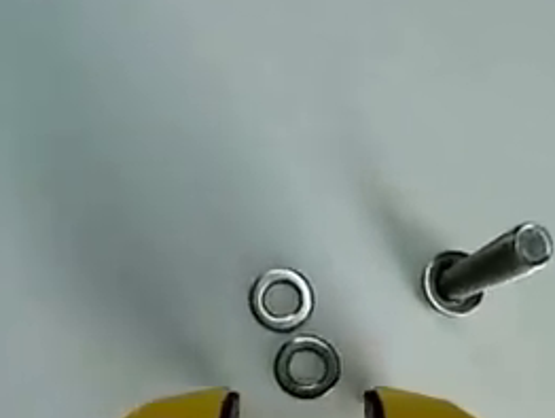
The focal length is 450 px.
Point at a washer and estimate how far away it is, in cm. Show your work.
Pixel: (278, 321)
Endpoints: (281, 268), (281, 332)
Span in the image = 332 - 268 = 64 px
Real span ≈ 2.0 cm
Depth = focal length × real span / span in the image = 450 × 2.0 / 64 = 14.1 cm
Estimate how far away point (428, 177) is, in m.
0.144
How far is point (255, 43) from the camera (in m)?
0.167
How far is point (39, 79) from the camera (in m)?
0.172
